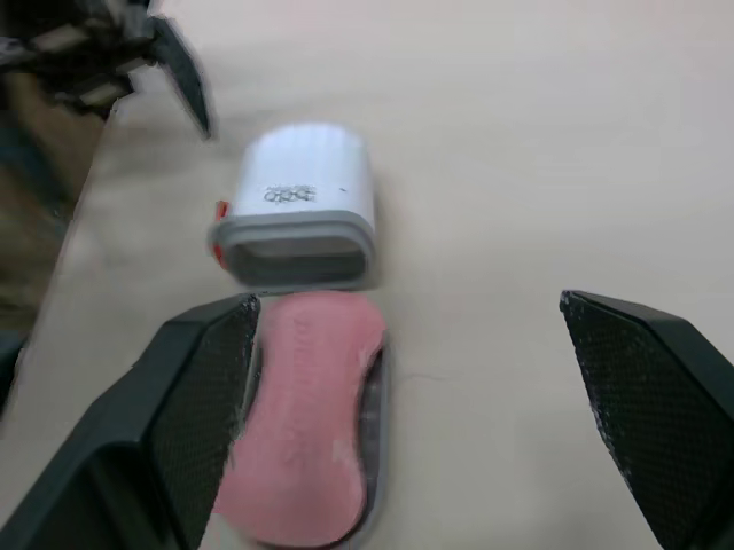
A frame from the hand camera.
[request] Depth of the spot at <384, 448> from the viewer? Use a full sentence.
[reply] Looking through the camera, the spot at <384, 448> is about 15.2 centimeters away.
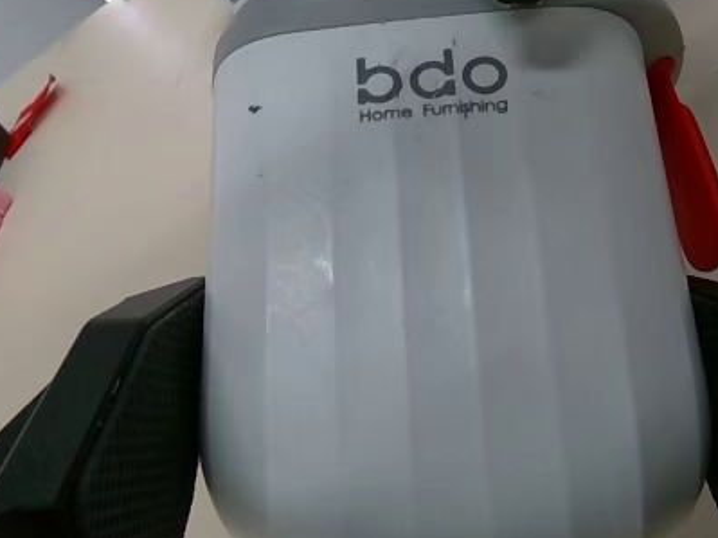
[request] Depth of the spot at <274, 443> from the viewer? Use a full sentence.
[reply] Looking through the camera, the spot at <274, 443> is about 7.5 centimeters away.
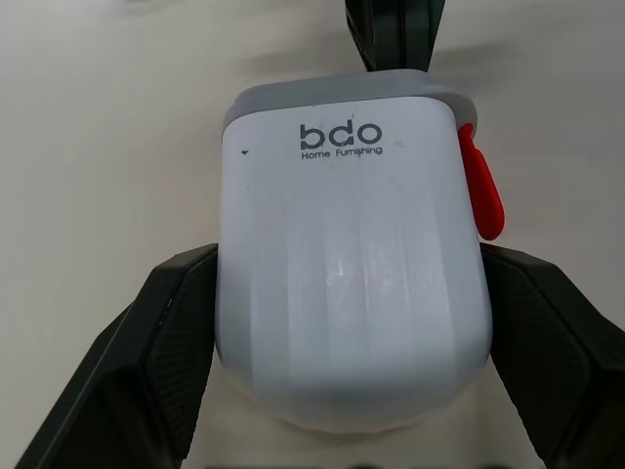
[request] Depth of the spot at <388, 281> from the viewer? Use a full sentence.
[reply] Looking through the camera, the spot at <388, 281> is about 7.5 centimeters away.
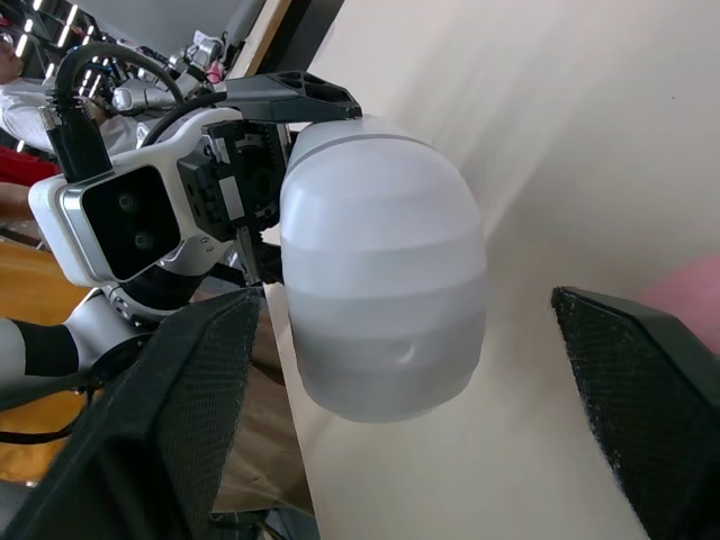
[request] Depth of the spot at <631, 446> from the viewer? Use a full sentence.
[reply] Looking through the camera, the spot at <631, 446> is about 7.3 centimeters away.
